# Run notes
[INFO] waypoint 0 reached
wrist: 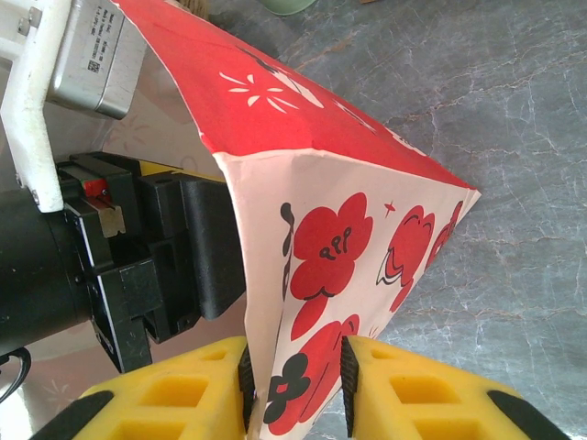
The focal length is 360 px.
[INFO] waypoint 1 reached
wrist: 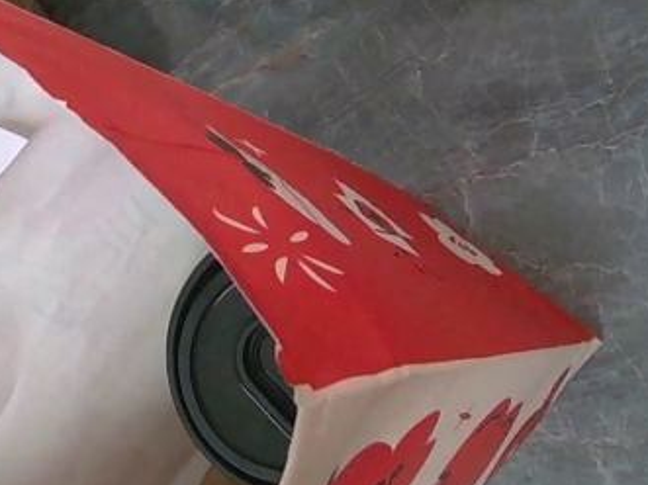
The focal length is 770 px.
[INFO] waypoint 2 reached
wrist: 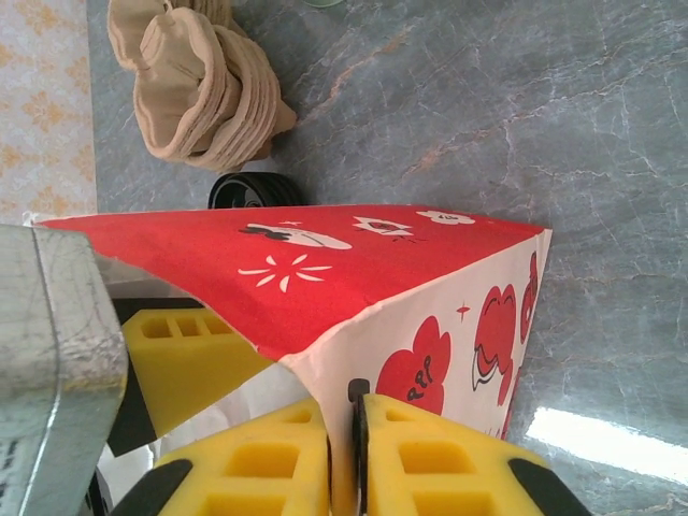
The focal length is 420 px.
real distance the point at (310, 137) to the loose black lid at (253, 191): 80 mm
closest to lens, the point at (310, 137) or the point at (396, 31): the point at (396, 31)
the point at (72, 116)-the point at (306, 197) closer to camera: the point at (306, 197)
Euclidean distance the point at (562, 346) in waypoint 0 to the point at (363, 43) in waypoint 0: 298 mm
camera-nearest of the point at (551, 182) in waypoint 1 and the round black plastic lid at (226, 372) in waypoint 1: the round black plastic lid at (226, 372) in waypoint 1
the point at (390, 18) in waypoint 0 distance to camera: 326 mm
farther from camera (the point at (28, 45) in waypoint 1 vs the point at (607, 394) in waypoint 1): the point at (607, 394) in waypoint 1
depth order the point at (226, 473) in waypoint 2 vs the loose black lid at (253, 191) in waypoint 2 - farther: the loose black lid at (253, 191) in waypoint 2
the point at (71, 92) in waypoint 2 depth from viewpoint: 671 mm
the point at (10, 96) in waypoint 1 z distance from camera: 169 mm
